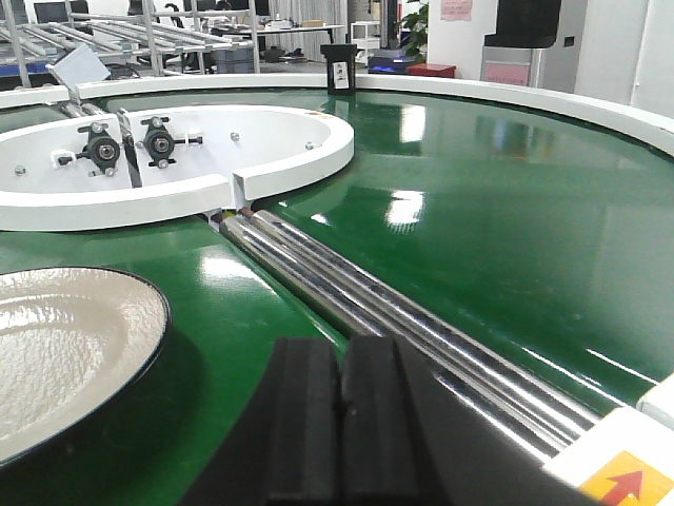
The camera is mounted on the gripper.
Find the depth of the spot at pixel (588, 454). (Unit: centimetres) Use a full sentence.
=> The distance between the lens and the spot at pixel (588, 454) is 26.5cm.
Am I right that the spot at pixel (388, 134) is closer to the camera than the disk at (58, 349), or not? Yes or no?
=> No
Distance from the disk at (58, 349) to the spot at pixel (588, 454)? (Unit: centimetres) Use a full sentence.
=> The segment joining the spot at pixel (588, 454) and the disk at (58, 349) has a length of 32.9cm.
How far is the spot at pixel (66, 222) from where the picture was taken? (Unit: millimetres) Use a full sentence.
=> The spot at pixel (66, 222) has a depth from the camera of 591mm.
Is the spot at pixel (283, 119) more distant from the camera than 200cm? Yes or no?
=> No
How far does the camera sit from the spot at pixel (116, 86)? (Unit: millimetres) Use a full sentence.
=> The spot at pixel (116, 86) is at a depth of 1477mm.
